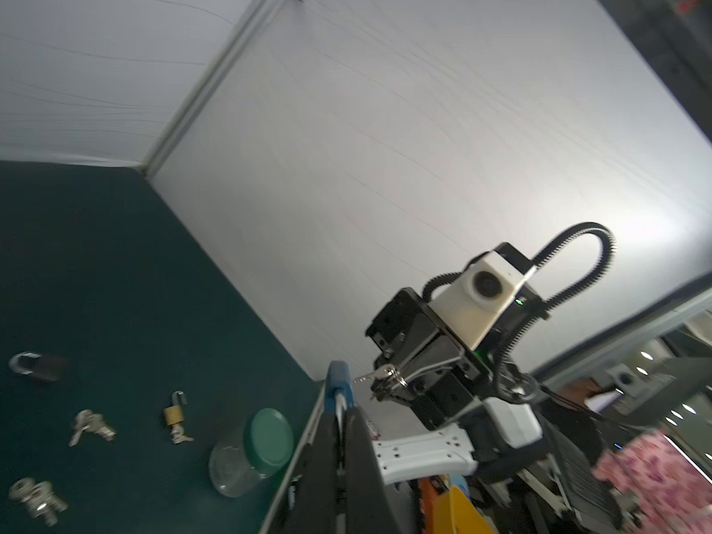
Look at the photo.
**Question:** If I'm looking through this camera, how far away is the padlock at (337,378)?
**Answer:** 11.3cm.

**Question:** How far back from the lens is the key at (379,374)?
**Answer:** 22.4cm.

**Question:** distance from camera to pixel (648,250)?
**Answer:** 65.8cm.

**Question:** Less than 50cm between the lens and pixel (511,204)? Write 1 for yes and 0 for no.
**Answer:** 0

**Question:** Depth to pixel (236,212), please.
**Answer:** 78.8cm.

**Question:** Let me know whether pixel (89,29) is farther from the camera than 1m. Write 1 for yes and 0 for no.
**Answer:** 0

